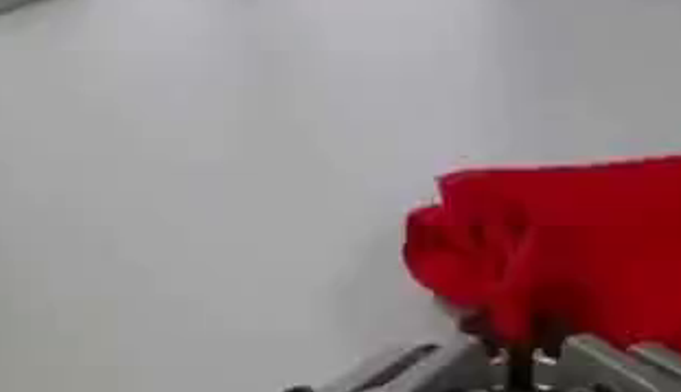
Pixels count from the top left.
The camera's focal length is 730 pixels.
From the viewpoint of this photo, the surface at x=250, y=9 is 0.540 meters away.
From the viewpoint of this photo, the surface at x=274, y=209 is 0.317 meters away.
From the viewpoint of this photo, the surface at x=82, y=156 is 0.388 meters away.
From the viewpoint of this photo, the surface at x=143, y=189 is 0.351 meters away.
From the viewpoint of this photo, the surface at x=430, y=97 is 0.379 meters away.
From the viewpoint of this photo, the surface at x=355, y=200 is 0.311 meters away.
